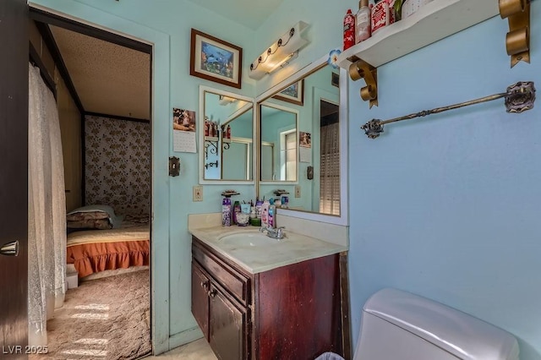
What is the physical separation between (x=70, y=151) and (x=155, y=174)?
9.40 ft

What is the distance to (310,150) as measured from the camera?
1.50 m

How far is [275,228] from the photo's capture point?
5.25 feet

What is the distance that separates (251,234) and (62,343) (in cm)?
159

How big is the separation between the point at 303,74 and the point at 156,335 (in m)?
2.00

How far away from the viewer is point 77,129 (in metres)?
3.97

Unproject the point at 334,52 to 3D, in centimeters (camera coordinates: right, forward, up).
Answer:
(34, 120, 67)

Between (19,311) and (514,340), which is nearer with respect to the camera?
(514,340)

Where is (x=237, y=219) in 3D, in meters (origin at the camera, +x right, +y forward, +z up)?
(-0.26, 1.79, -0.31)

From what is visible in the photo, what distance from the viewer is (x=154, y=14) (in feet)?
5.08

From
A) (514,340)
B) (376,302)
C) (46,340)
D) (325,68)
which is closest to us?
(514,340)

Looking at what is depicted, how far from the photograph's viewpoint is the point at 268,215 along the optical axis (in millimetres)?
1731

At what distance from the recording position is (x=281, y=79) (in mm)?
1698

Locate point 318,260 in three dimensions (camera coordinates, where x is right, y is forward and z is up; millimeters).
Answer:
(234, 1120, -396)

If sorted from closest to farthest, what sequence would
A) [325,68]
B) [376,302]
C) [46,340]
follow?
[376,302] < [325,68] < [46,340]

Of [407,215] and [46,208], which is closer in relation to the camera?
[407,215]

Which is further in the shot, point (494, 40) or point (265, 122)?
point (265, 122)

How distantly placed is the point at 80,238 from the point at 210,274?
2202mm

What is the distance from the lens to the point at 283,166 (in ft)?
5.76

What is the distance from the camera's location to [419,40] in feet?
2.90

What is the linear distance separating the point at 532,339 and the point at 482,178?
497 millimetres

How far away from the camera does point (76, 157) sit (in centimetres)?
381

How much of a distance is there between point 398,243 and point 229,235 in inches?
39.3
